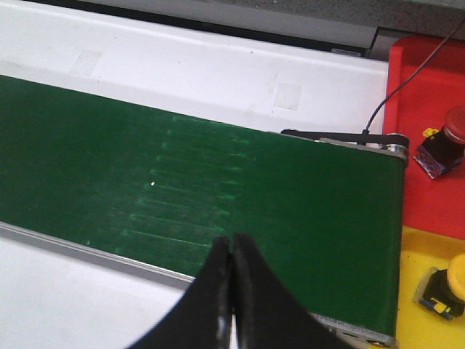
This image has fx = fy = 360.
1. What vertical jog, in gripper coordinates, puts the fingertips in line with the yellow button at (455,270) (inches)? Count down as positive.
+3.7
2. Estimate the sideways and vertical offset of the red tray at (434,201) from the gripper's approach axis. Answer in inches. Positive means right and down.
+8.1, +3.7
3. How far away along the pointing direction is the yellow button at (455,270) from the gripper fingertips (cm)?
12.5
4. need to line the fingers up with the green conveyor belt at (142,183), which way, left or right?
left
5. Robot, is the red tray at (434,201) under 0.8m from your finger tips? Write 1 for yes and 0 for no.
1
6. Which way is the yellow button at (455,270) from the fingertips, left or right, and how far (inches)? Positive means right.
+6.4
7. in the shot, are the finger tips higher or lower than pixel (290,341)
higher
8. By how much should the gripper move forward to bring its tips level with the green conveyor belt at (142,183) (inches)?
7.6
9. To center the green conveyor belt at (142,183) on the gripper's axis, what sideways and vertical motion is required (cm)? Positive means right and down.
-8.2, +5.5
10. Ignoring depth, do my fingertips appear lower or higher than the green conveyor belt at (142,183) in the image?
lower
